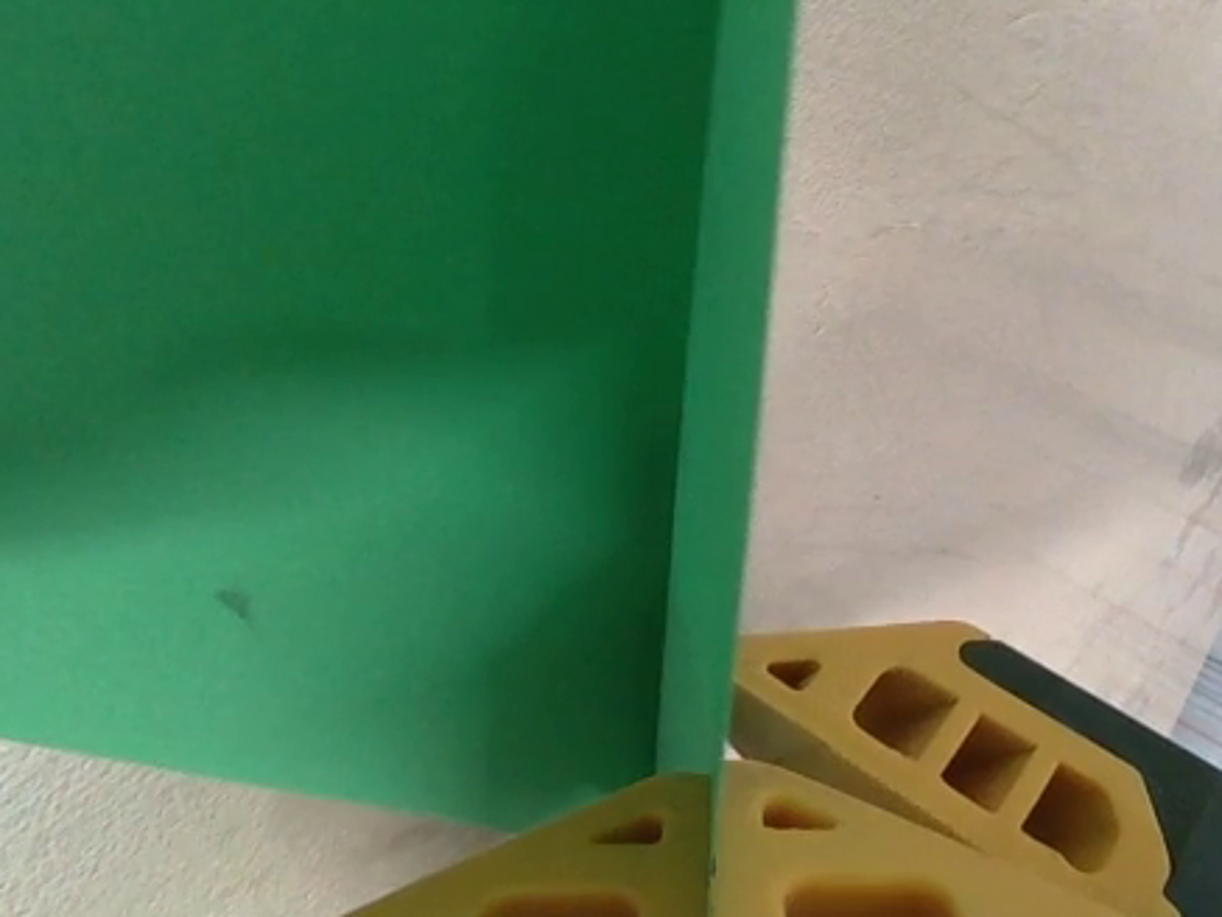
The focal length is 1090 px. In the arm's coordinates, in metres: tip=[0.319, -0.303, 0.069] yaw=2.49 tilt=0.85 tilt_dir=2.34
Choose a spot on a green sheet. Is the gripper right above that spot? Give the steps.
Green sheet: at (300, 118)
Going straight down, the gripper lands at: (395, 581)
Gap right in the image ≈ 0.000 m
Gap up in the image ≈ 0.051 m
Image right, in the arm's axes = (cos(yaw), sin(yaw)) = (cos(2.49), sin(2.49)) = (-0.795, 0.606)
Image up, in the arm's axes = (-sin(yaw), cos(yaw)) = (-0.606, -0.795)
Move = gap right × image right + gap up × image up = 0.000 × (-0.795, 0.606) + 0.051 × (-0.606, -0.795) = (-0.031, -0.041) m
Target = tip + move = (0.319, -0.303) + (-0.031, -0.041) = (0.288, -0.344) m
Distance to move = √((-0.031)² + (-0.041)²) = 0.051 m
Lined up (within 0.02 m)? 0.051 ≥ 0.02, so no
